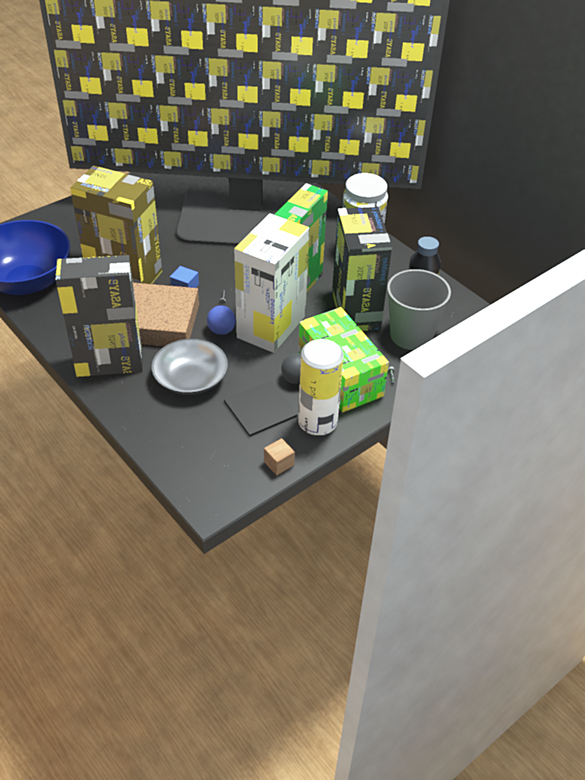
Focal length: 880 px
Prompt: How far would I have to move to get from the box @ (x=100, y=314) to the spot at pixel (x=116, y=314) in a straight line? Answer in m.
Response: ~0.02 m

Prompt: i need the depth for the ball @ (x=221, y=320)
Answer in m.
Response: ~1.29 m

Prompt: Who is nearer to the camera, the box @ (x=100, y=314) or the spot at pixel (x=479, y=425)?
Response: the spot at pixel (x=479, y=425)

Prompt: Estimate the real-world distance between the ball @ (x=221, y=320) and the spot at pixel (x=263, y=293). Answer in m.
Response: ~0.10 m

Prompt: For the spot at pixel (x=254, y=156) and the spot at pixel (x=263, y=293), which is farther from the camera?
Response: the spot at pixel (x=254, y=156)

